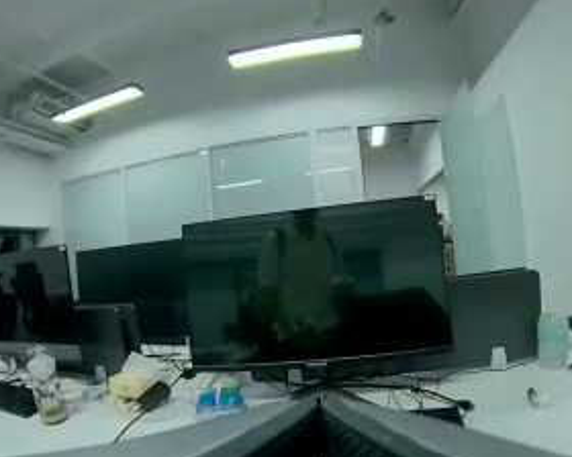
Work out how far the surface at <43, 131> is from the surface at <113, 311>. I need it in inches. Somewhere around 156.6 in.
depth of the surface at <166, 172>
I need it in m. Estimated at 3.507 m.
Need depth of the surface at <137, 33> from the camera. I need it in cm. Roughly 296.9 cm from the viewpoint.
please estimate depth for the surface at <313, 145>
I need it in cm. The camera is 316.7 cm from the surface at <313, 145>.
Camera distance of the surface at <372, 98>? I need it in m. 3.043 m.
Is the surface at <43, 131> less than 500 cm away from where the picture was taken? yes
